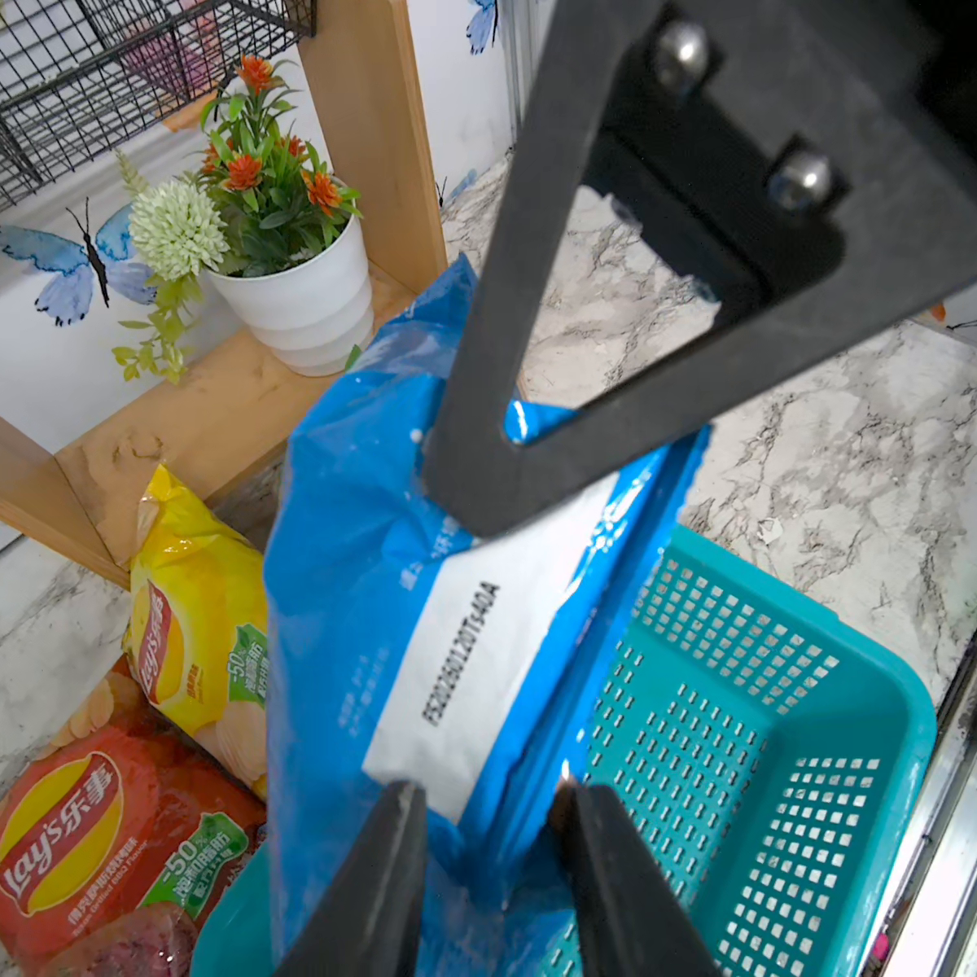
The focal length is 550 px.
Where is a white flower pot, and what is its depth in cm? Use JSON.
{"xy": [306, 310], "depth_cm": 42.2}
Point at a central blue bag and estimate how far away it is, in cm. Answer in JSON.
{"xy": [442, 639], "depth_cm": 8.5}
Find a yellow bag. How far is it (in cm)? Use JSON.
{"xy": [198, 592], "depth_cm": 35.6}
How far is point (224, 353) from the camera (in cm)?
52.7
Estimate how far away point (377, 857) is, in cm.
7.4
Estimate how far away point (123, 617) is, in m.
0.486
